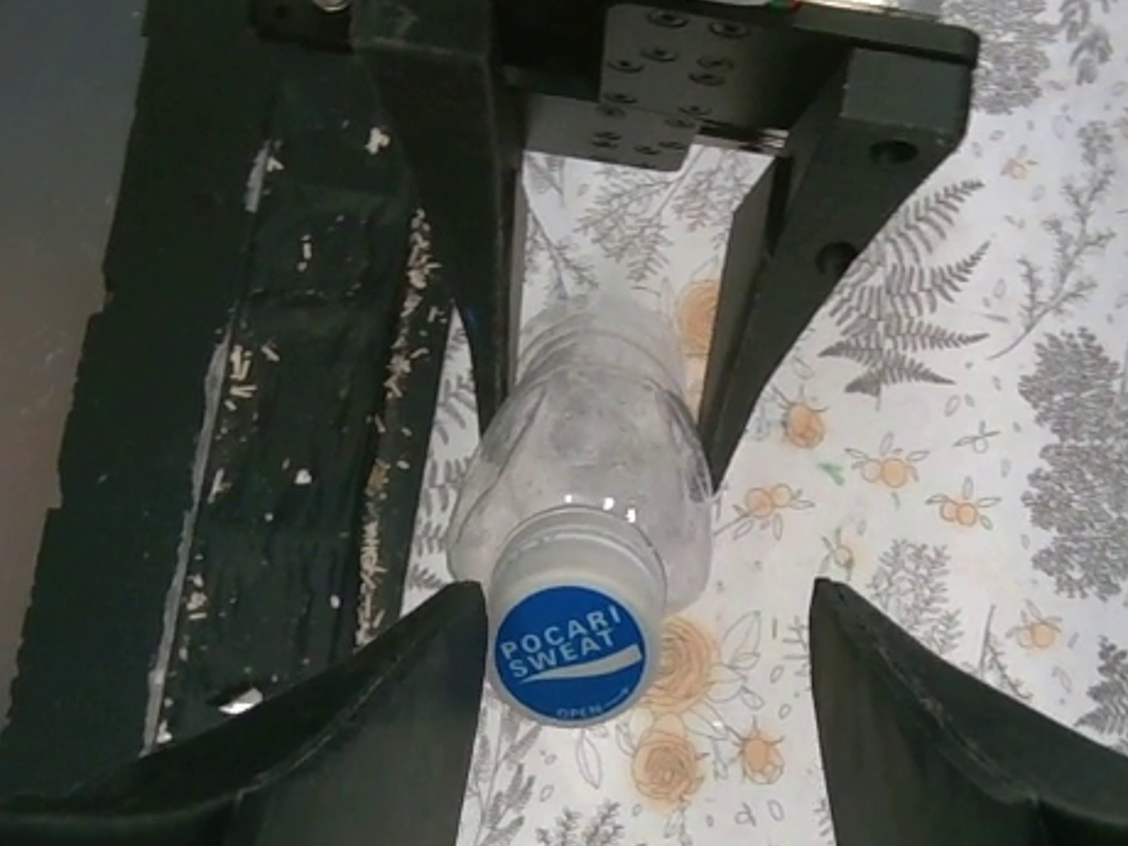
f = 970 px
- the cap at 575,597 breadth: 2.5 cm
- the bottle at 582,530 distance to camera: 15.4 cm
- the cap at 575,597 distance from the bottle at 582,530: 1.5 cm
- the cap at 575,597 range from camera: 14.2 cm
